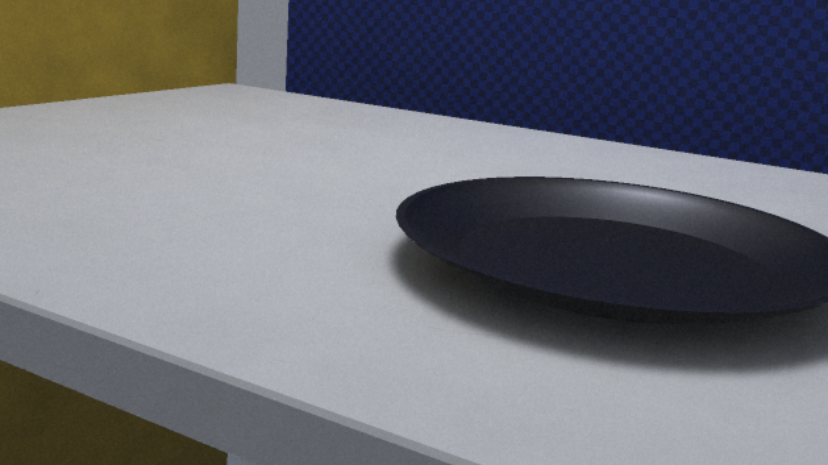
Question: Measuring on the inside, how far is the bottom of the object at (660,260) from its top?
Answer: around 1.6cm

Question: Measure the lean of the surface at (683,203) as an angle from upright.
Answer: around 56 degrees

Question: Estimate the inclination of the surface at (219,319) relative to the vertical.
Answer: around 90 degrees

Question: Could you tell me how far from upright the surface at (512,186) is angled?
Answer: around 55 degrees

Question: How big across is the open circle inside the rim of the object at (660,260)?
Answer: around 21.5cm

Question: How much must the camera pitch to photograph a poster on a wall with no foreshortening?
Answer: around 17 degrees

